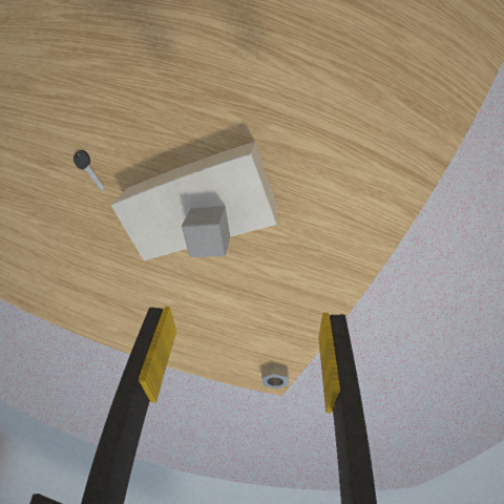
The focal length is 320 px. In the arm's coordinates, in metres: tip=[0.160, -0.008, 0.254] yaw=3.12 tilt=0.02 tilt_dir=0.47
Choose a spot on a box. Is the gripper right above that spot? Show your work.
Box: pixel (197, 188)
Going straight down, the gripper lands at: (268, 158)
Gap right in the picture: about -0.057 m
Gap up in the picture: about -0.013 m
Picture right, in the arm's axes = (cos(yaw), sin(yaw)) = (cos(3.12), sin(3.12)) = (-1.000, 0.022)
Picture up, in the arm's axes = (-sin(yaw), cos(yaw)) = (-0.022, -1.000)
Move = gap right * picture right + gap up * picture up = -0.057 * (-1.000, 0.022) + (-0.013) * (-0.022, -1.000) = (0.057, 0.012) m
New position = tip + move = (0.160, -0.008) + (0.057, 0.012) = (0.217, 0.004) m
Length of the move = sqrt(0.057^2 + 0.012^2) = 0.058 m
Lined up (within 0.02 m)? 0.058 >= 0.02, so no
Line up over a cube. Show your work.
Cube: pixel (206, 232)
Going straight down, the gripper lands at: (268, 158)
Gap right in the picture: about -0.045 m
Gap up in the picture: about -0.037 m
Picture right, in the arm's axes = (cos(yaw), sin(yaw)) = (cos(3.12), sin(3.12)) = (-1.000, 0.022)
Picture up, in the arm's axes = (-sin(yaw), cos(yaw)) = (-0.022, -1.000)
Move = gap right * picture right + gap up * picture up = -0.045 * (-1.000, 0.022) + (-0.037) * (-0.022, -1.000) = (0.046, 0.036) m
New position = tip + move = (0.160, -0.008) + (0.046, 0.036) = (0.206, 0.028) m
Length of the move = sqrt(0.046^2 + 0.036^2) = 0.058 m
Lined up to begin with (within 0.02 m)? 0.058 >= 0.02, so no
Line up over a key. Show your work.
Key: pixel (85, 165)
Going straight down, the gripper lands at: (268, 158)
Gap right in the picture: about -0.187 m
Gap up in the picture: about 0.001 m
Picture right, in the arm's axes = (cos(yaw), sin(yaw)) = (cos(3.12), sin(3.12)) = (-1.000, 0.022)
Picture up, in the arm's axes = (-sin(yaw), cos(yaw)) = (-0.022, -1.000)
Move = gap right * picture right + gap up * picture up = -0.187 * (-1.000, 0.022) + 0.001 * (-0.022, -1.000) = (0.187, -0.005) m
New position = tip + move = (0.160, -0.008) + (0.187, -0.005) = (0.347, -0.013) m
Length of the move = sqrt(0.187^2 + (-0.005)^2) = 0.187 m
Lined up to begin with (within 0.02 m)? 0.187 >= 0.02, so no
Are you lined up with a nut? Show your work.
Nut: pixel (275, 372)
Going straight down, the gripper lands at: (268, 158)
Gap right in the picture: about 0.013 m
Gap up in the picture: about -0.301 m
Picture right, in the arm's axes = (cos(yaw), sin(yaw)) = (cos(3.12), sin(3.12)) = (-1.000, 0.022)
Picture up, in the arm's axes = (-sin(yaw), cos(yaw)) = (-0.022, -1.000)
Move = gap right * picture right + gap up * picture up = 0.013 * (-1.000, 0.022) + (-0.301) * (-0.022, -1.000) = (-0.006, 0.301) m
New position = tip + move = (0.160, -0.008) + (-0.006, 0.301) = (0.154, 0.293) m
Length of the move = sqrt((-0.006)^2 + 0.301^2) = 0.301 m
Lined up (within 0.02 m)? 0.301 >= 0.02, so no
